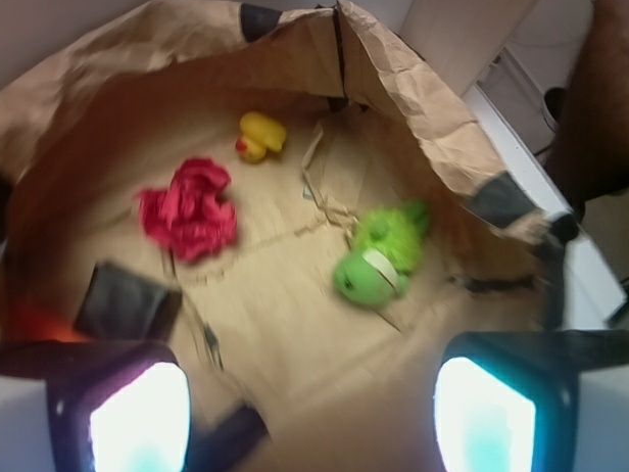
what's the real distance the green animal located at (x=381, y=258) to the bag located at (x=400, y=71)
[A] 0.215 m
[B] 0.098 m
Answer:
[B]
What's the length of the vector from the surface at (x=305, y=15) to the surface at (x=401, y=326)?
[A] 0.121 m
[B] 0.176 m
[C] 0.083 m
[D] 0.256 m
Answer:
[B]
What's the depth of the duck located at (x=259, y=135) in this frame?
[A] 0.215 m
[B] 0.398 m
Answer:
[A]
